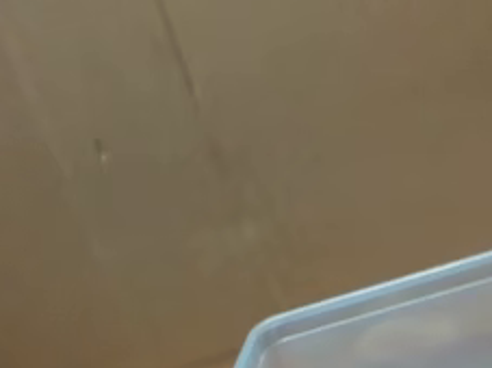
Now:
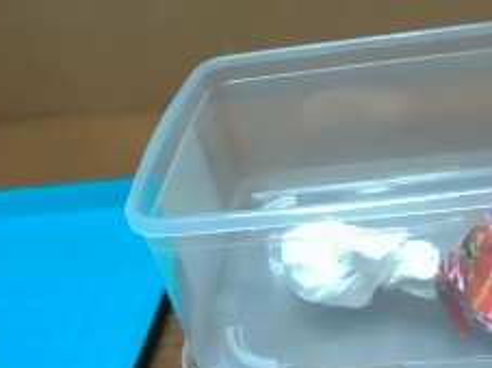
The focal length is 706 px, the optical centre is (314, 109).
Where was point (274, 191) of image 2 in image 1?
out of view
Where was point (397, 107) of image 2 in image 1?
[446, 337]
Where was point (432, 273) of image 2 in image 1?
out of view
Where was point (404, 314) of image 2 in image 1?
out of view
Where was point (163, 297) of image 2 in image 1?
out of view
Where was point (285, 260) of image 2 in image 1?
out of view
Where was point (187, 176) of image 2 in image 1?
out of view
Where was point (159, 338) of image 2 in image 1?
out of view
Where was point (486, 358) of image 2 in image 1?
out of view
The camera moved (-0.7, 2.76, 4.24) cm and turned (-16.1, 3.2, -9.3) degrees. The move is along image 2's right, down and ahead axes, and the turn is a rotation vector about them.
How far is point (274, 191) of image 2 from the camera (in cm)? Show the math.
Same point in image 1: out of view, so can't triangulate
Depth by eye ≈ 48.0 cm
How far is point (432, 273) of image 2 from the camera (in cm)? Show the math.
Same point in image 1: out of view, so can't triangulate
Depth by eye ≈ 30.6 cm
